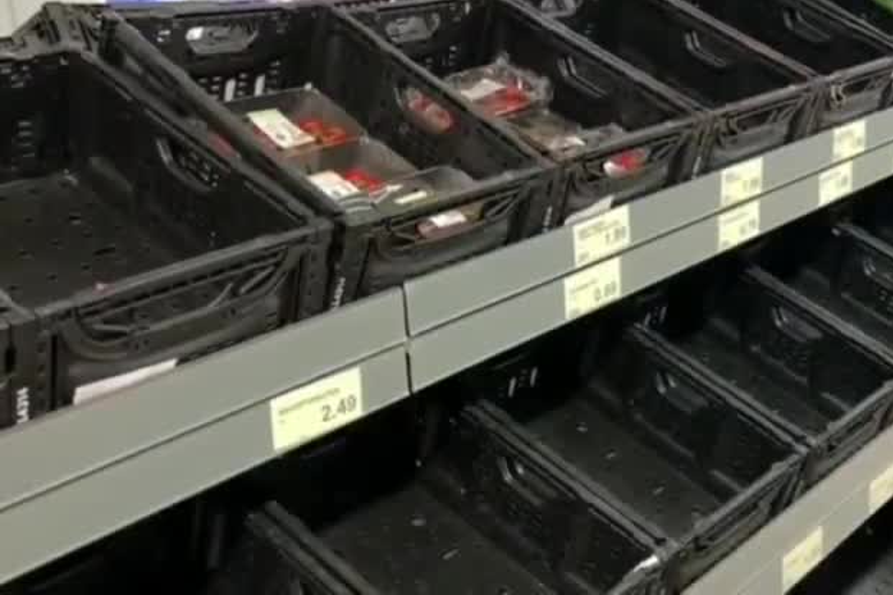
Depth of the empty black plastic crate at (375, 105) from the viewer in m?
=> The depth of the empty black plastic crate at (375, 105) is 2.26 metres.
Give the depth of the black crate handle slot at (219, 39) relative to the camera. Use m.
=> The distance from the camera to the black crate handle slot at (219, 39) is 2.23 metres.
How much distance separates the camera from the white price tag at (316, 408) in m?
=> From the lens, the white price tag at (316, 408) is about 1.86 metres away.
